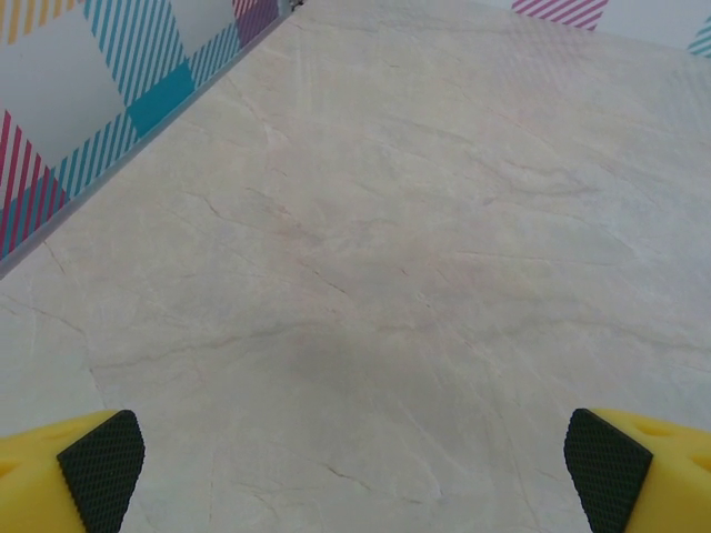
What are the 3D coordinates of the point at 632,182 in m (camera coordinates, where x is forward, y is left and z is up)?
(0.324, -0.213, 0.064)

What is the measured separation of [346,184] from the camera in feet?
1.041

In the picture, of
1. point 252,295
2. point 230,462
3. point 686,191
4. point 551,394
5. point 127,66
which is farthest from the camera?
point 127,66

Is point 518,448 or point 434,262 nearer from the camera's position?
point 518,448

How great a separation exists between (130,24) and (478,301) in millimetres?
346

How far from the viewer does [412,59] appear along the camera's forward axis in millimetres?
410

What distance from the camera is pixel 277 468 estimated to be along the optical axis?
8.30 inches

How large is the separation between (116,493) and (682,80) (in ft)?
1.709

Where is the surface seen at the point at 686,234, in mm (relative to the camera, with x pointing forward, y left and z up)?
(297, -232, 23)

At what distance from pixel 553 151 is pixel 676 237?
105 mm

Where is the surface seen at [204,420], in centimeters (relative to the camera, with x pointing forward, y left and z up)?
(22.3, 7.4, -7.8)

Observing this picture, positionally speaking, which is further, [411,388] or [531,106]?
[531,106]

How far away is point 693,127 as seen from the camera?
36.2cm

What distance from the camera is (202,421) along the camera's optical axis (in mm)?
223

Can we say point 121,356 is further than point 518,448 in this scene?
Yes

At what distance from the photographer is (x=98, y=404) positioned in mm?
226

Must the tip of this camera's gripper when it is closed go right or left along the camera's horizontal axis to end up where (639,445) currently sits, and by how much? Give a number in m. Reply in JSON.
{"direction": "right", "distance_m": 0.047}

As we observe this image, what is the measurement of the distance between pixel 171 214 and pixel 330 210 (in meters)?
0.109

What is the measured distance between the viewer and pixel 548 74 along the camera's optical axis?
0.400 meters

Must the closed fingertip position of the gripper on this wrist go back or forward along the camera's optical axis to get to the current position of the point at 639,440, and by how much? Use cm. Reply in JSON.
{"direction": "back", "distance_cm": 2.1}

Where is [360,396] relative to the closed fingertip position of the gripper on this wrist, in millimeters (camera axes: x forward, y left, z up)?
(139, -5, -33)

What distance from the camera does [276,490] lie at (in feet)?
0.674

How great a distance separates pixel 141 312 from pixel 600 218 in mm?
309

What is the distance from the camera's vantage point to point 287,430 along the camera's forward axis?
0.221m

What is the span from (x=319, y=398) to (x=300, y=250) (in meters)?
0.098

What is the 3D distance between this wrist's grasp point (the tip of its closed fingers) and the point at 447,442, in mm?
145

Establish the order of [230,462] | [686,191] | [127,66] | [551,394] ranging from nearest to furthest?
1. [230,462]
2. [551,394]
3. [686,191]
4. [127,66]
